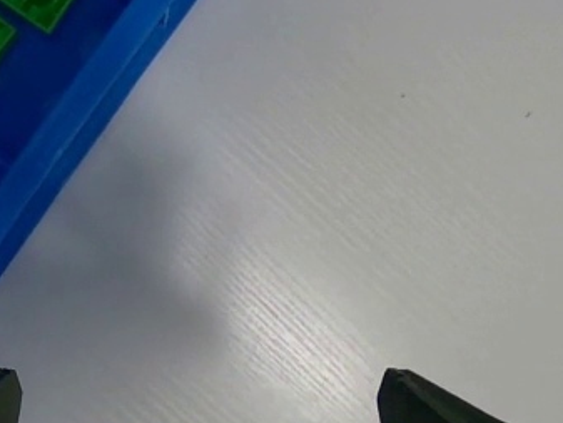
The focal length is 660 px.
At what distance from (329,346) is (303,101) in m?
0.112

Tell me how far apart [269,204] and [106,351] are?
9.9 cm

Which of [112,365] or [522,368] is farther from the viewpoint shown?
[522,368]

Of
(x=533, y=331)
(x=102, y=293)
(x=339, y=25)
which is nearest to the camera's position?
(x=102, y=293)

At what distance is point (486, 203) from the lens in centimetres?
32.3

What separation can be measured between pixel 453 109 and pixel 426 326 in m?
0.101

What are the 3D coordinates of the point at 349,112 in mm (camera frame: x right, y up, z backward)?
(30, 44, -308)

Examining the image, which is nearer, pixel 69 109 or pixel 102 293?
pixel 69 109

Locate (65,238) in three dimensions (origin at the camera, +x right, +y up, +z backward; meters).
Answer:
(-0.094, -0.011, -0.280)

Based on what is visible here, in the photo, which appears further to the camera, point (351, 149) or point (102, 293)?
point (351, 149)

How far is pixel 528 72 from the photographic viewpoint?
327 millimetres

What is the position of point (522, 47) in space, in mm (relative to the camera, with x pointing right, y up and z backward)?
(110, 74, -326)

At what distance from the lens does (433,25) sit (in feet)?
1.039

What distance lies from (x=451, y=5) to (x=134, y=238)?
17.8 centimetres

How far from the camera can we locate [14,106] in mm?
271

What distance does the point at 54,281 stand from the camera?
27.9 centimetres

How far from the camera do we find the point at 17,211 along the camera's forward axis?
0.197 m

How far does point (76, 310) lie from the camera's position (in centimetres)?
28.1

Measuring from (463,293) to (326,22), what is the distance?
0.140 meters

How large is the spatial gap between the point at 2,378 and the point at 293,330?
18.5 cm

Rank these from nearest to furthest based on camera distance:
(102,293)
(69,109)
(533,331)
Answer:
(69,109), (102,293), (533,331)

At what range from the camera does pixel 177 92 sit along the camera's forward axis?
291 millimetres

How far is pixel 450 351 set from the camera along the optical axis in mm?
319
